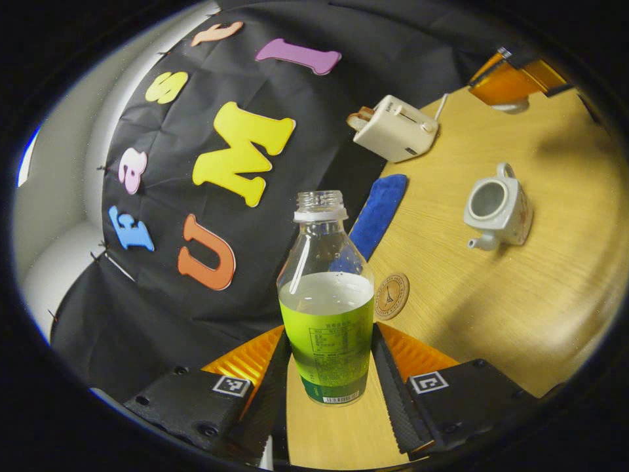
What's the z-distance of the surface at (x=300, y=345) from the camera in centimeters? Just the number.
10.4
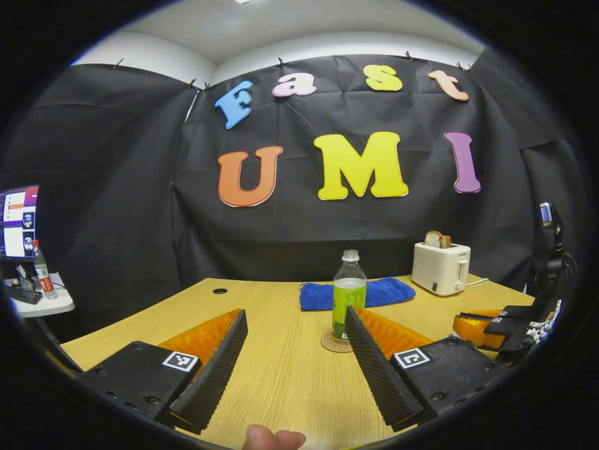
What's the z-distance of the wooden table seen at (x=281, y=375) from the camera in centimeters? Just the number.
21.6
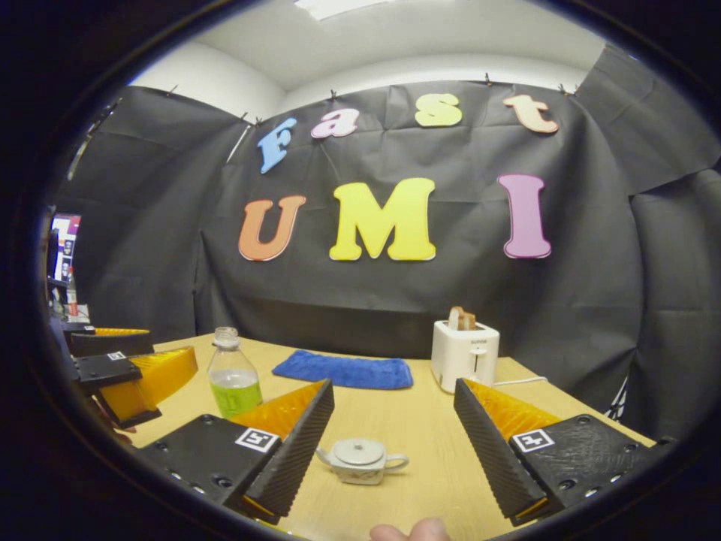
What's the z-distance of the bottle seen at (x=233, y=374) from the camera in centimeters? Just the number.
21.6
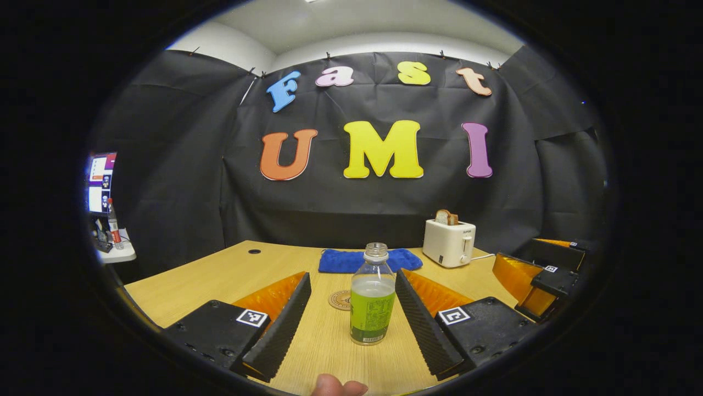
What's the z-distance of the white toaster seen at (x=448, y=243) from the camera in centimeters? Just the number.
44.7
